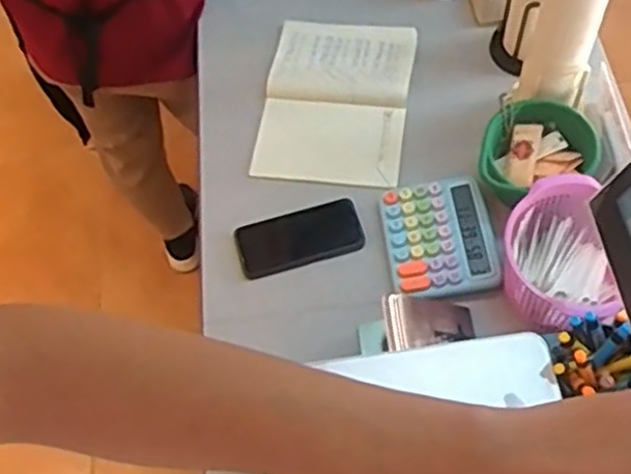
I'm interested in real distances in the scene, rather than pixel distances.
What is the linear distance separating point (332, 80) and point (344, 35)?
0.088 m

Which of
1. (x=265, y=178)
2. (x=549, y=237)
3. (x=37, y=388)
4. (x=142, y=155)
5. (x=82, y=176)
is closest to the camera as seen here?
(x=37, y=388)

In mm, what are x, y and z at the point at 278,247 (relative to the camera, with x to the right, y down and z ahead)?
(-49, 14, 969)

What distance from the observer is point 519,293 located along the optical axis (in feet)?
2.804

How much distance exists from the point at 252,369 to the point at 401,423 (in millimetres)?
76

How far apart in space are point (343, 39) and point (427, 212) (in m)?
0.334

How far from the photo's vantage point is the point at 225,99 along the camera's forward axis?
109.1 centimetres

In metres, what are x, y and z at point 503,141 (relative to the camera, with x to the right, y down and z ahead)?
(0.247, -0.126, 0.962)

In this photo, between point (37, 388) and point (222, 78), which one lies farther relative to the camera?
point (222, 78)

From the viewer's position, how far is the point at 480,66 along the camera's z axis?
1082mm

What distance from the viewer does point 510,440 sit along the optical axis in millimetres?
311

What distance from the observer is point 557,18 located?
33.78 inches

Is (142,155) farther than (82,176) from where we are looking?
No

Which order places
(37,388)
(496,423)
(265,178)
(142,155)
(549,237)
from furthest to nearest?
(142,155), (265,178), (549,237), (37,388), (496,423)

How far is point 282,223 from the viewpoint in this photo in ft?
3.232

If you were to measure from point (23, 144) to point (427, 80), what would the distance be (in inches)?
51.47

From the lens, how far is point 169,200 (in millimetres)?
1656

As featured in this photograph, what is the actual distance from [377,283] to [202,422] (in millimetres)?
591

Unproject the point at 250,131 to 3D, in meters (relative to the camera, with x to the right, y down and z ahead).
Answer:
(-0.093, -0.151, 1.061)

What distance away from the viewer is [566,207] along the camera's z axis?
35.00 inches

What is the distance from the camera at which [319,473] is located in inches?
13.05

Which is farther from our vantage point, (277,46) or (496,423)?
(277,46)

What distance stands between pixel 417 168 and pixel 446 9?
0.974 feet
